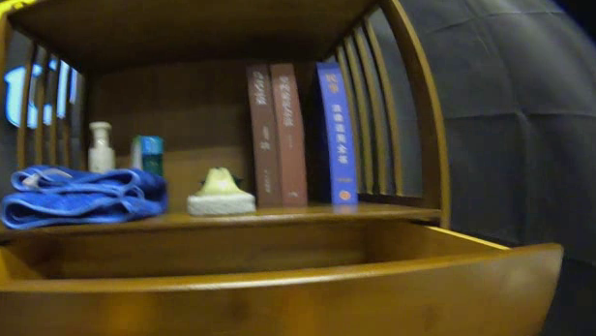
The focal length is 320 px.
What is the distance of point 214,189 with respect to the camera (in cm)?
33.4

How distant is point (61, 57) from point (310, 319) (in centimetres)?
64.0

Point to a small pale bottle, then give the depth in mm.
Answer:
[101, 147], 463 mm

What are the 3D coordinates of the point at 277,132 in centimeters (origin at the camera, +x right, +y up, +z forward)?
(-3.0, 6.5, 49.9)

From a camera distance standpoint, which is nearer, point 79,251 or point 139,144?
point 79,251

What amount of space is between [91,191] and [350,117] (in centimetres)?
42.3

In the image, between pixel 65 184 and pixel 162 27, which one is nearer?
pixel 65 184

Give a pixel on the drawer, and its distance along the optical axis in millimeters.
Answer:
(215,323), 113 millimeters

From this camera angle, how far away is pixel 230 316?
115 millimetres

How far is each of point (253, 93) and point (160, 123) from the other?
0.773ft

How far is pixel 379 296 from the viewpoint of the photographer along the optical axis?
0.440 ft

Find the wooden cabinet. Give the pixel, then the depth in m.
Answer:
(418, 110), 0.367 m

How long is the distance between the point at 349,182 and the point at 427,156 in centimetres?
15.9

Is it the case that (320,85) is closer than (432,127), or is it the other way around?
(432,127)

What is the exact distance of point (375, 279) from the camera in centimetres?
13.4

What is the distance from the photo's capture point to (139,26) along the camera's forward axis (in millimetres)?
445

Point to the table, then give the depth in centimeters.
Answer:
[341,215], 30.6 centimeters

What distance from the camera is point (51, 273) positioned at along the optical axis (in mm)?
288

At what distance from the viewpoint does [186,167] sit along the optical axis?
1.991ft

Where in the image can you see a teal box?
(148,153)

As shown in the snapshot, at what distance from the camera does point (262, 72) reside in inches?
20.01

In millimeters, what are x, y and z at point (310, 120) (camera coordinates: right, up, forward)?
(26, 103, 597)

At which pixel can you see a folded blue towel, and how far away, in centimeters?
(84, 196), 27.1 centimeters
